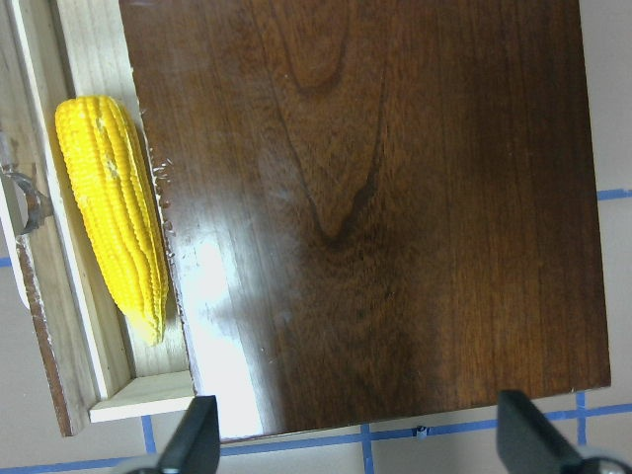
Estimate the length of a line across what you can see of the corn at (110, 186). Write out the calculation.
Real span ≈ 18.2 cm
Endpoints: (86, 97), (154, 342)
Span in pixels = √((154 − 86)² + (342 − 97)²) = 254 px
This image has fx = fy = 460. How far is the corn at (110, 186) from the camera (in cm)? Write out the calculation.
Depth = focal length × real span ÷ span in pixels = 460 × 18.2 ÷ 254 = 33.0 cm
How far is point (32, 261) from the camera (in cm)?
29.7
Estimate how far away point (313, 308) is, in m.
0.278
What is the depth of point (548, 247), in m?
0.273
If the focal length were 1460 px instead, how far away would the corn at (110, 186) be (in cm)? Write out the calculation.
Depth = focal length × real span ÷ span in pixels = 1460 × 18.2 ÷ 254 = 104.6 cm
